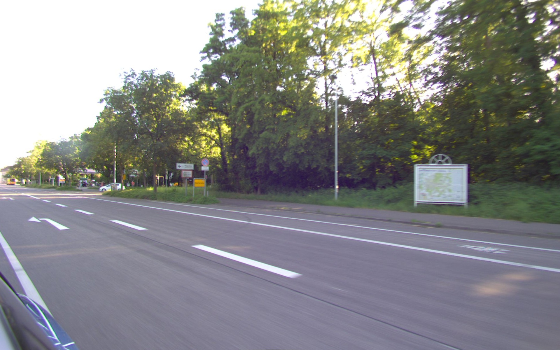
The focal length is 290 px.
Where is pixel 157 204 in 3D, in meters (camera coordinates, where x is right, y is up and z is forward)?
(-8.68, -2.20, 21.39)

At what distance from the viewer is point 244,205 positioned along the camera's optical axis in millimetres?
20796

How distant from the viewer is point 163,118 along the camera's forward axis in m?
28.7

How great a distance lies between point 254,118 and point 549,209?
16616mm

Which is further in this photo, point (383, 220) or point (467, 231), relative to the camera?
point (383, 220)

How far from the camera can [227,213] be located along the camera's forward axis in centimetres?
1519

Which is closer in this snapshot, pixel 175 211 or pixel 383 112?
pixel 175 211

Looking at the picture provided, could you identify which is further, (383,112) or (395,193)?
(383,112)

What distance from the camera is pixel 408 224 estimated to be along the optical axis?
40.8 feet

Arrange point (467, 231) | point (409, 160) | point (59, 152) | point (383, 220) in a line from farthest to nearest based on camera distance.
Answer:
1. point (59, 152)
2. point (409, 160)
3. point (383, 220)
4. point (467, 231)

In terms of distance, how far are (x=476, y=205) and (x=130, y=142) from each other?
27.6 m

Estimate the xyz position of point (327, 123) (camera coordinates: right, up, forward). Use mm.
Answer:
(4189, 4016, 23727)

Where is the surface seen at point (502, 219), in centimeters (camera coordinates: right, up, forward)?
(978, -189, 1255)

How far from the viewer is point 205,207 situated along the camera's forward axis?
19.7 metres

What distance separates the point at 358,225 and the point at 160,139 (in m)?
20.7

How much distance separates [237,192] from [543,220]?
24.7 metres

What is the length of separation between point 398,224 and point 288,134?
1215 cm

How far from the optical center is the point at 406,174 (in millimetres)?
22907

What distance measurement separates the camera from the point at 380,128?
21289 mm

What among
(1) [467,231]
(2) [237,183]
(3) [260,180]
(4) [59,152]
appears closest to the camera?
(1) [467,231]

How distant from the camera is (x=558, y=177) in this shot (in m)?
15.4

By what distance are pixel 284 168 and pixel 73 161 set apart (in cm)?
5250

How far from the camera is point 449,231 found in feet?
34.3
